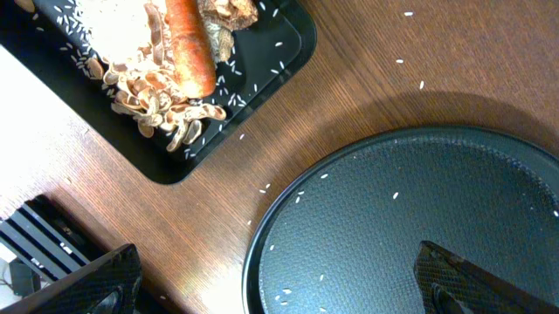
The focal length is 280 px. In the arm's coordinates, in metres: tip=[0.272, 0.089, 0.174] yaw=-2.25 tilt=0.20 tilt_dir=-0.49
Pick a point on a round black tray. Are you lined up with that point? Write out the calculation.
Round black tray: at (472, 179)
Where the gripper would land: (287, 143)
Offset right in the picture ≈ 0.179 m
Offset up in the picture ≈ -0.031 m
Picture right, in the arm's axes = (cos(yaw), sin(yaw)) = (cos(-2.25), sin(-2.25)) = (-0.628, -0.778)
Picture up, in the arm's axes = (-sin(yaw), cos(yaw)) = (0.778, -0.628)
Move = offset right × picture right + offset up × picture up = 0.179 × (-0.628, -0.778) + (-0.031) × (0.778, -0.628) = (-0.137, -0.120) m
Goal = tip + move = (0.272, 0.089) + (-0.137, -0.120) = (0.135, -0.031) m
Length of the move = √((-0.137)² + (-0.120)²) = 0.182 m
Lined up (within 0.02 m)? 0.182 ≥ 0.02, so no
